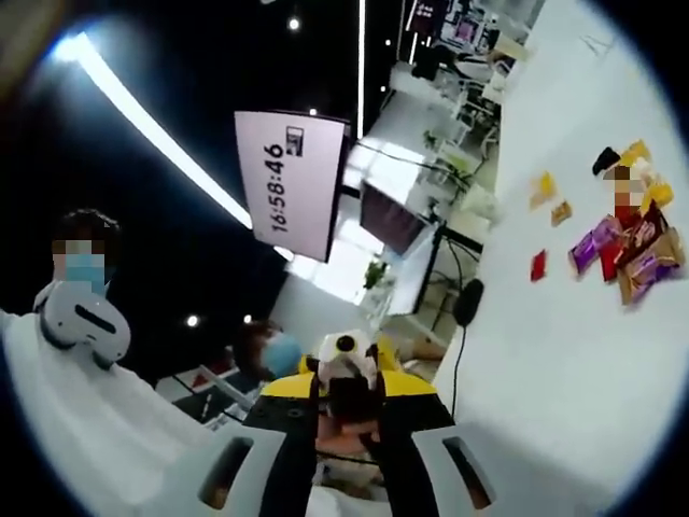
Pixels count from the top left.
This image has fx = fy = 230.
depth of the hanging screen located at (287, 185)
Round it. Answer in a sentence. The hanging screen located at (287, 185) sits 67 centimeters from the camera.
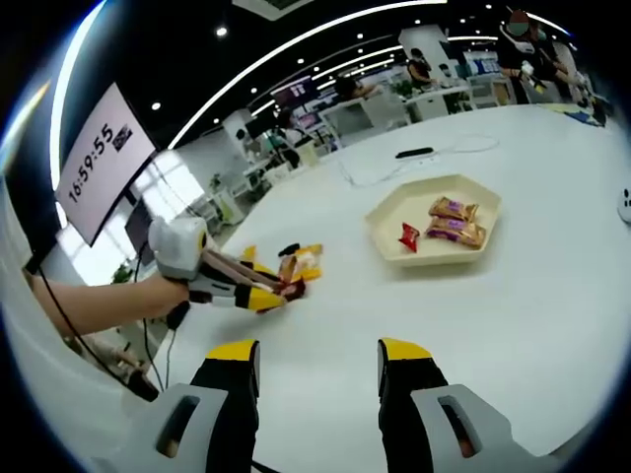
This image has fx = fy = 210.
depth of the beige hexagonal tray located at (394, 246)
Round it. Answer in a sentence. The beige hexagonal tray located at (394, 246) sits 29 centimeters from the camera.
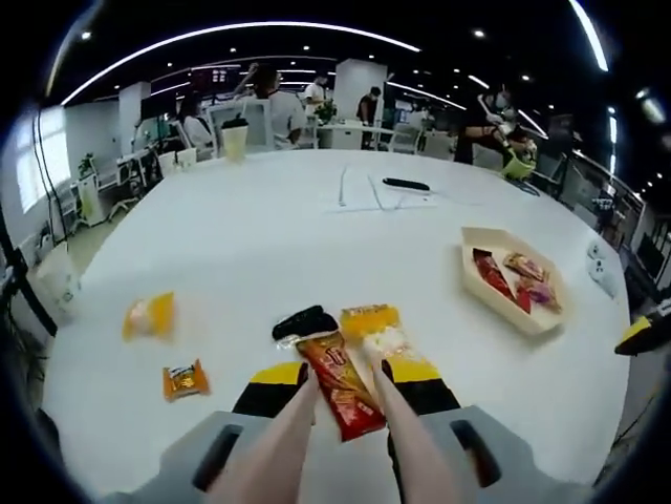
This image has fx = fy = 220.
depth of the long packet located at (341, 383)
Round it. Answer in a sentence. The long packet located at (341, 383) sits 13 centimeters from the camera.
